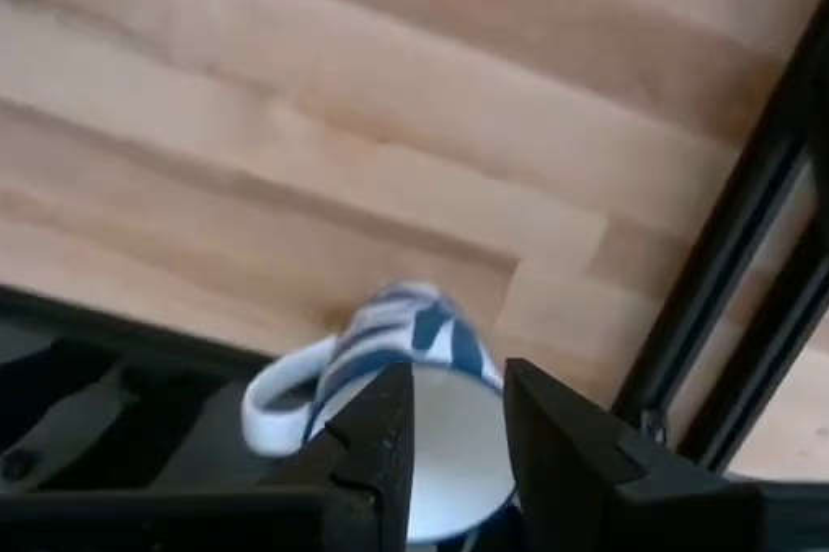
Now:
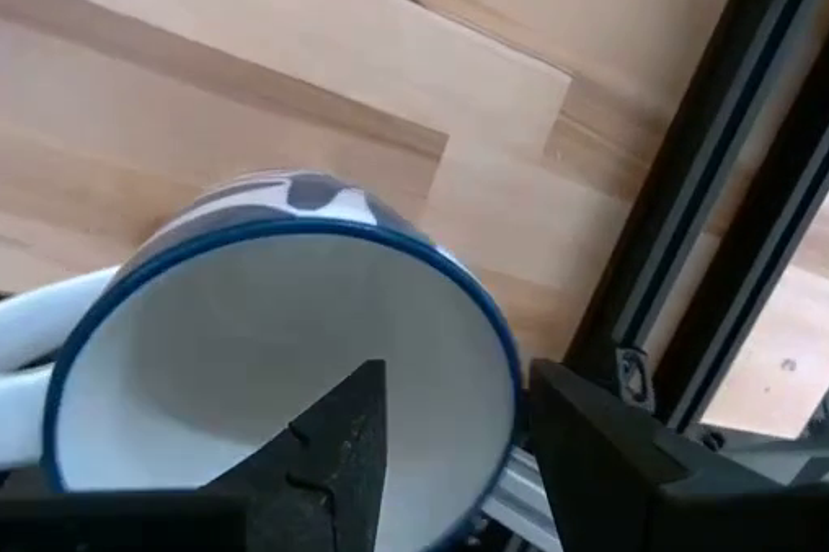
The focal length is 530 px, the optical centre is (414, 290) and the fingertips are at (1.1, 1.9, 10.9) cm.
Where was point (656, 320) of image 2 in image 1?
[682, 387]
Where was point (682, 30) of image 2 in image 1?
[702, 179]
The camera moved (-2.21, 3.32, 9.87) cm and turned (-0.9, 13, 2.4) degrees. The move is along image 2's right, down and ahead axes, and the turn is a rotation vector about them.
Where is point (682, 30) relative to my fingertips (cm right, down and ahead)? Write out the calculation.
Same point in image 1: (702, 179)
Lens distortion: small
Corrected for the turn = (702, 179) rotated by (0.9, -13, -2.4) degrees = (557, 172)
Disparity in y = 172 - 30 = 142 px
Pixels from centre = 172 - 290 = -118 px
Depth = (focal length × move down - pixels from centre × move ahead) / disparity = (530 × 3.32 - (-118) × 9.87) / 142 = (1759.6 - (-1164.66)) / 142 = 2924.26 / 142 = 20.6 cm
Right of the camera = (x - centre x) × depth / focal length = (682 - 414) × 20.6 / 530 = 10.4 cm
Down from the camera = (y - centre y) × depth / focal length = (30 - 290) × 20.6 / 530 = -10.1 cm
From the fingertips = (right, down, depth) - fingertips = (10.4, -10.1, 20.6) - (1.1, 1.9, 10.9) = (9.3, -12.0, 9.7) cm
Is that point where the fingertips would close? no
